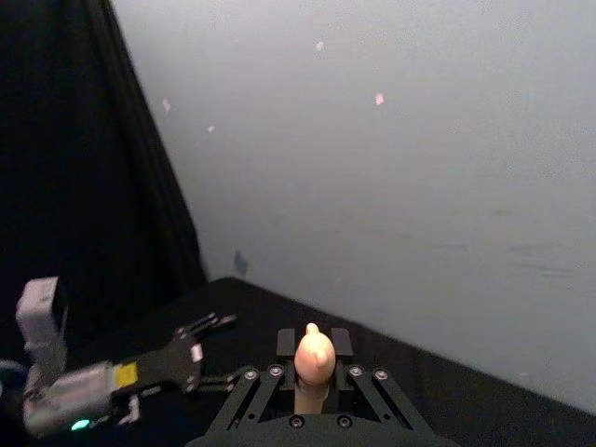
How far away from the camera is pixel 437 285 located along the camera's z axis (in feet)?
1.58

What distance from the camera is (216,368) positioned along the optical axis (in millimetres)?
605

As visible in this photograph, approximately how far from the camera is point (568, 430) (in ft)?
1.21

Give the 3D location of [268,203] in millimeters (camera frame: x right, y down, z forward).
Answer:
(-52, -39, 709)

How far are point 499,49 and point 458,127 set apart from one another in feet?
0.26

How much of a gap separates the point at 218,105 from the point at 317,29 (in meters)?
0.30

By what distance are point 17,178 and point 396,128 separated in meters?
0.83

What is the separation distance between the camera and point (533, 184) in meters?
0.35

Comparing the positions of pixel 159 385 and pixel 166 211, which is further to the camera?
pixel 166 211

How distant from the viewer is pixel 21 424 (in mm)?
356

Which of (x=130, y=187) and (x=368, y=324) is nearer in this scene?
(x=368, y=324)

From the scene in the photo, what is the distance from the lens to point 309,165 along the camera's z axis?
58.4 centimetres

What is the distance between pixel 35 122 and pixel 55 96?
0.08 metres

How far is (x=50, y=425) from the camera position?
35.7 cm

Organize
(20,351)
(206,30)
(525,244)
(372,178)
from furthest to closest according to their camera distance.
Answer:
(20,351), (206,30), (372,178), (525,244)

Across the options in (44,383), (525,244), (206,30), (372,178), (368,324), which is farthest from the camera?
(206,30)

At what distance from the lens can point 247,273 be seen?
0.89 meters

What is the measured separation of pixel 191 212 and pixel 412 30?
76.4 centimetres

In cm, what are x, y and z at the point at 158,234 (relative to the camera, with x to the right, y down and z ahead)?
(-37.6, 2.9, 100.6)

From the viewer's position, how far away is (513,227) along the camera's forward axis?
0.38 m

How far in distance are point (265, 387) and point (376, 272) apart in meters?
0.45

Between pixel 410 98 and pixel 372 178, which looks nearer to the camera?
pixel 410 98

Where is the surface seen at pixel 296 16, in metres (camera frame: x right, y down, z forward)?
(0.001, -0.282, 0.494)
